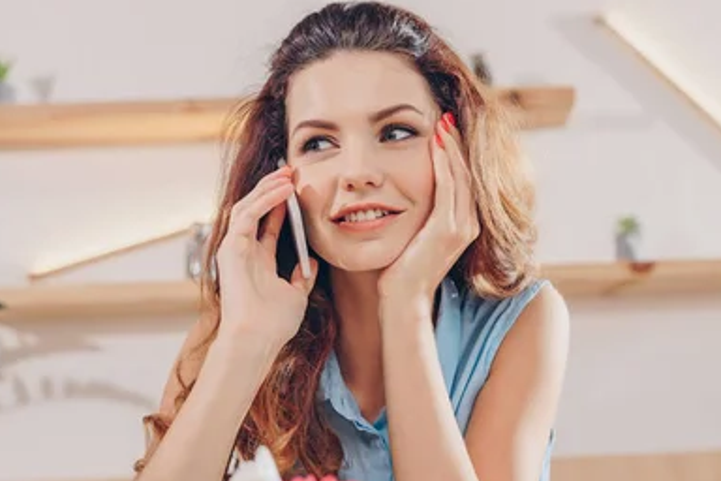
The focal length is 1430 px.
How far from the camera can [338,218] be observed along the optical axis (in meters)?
1.61

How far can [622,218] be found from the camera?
3469mm

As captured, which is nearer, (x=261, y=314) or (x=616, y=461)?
(x=261, y=314)

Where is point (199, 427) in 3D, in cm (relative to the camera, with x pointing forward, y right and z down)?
(144, -16, 19)

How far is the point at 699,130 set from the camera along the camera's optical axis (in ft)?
11.7

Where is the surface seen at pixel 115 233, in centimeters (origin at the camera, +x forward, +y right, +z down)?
(352, -60, -2)

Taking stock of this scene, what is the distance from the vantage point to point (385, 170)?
161 centimetres

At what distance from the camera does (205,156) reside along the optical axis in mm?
3552

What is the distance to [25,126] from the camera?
11.3 feet

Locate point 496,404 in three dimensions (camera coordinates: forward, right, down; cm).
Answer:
(159, 15, 18)

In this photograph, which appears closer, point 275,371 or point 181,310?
point 275,371

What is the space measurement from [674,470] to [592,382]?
1.49 ft

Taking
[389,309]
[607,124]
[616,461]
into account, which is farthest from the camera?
[607,124]

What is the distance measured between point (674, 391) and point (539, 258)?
0.46 m

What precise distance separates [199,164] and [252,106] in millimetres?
1709

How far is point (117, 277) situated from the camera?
11.4 ft

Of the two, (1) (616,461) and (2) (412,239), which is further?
(1) (616,461)

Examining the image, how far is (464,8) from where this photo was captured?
3.64 metres

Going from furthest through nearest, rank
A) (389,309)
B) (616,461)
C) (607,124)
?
(607,124) > (616,461) > (389,309)

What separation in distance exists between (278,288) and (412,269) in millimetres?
153

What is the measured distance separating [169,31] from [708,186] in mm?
1402

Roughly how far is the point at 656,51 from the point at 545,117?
37 centimetres

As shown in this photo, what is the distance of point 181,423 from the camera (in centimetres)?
145
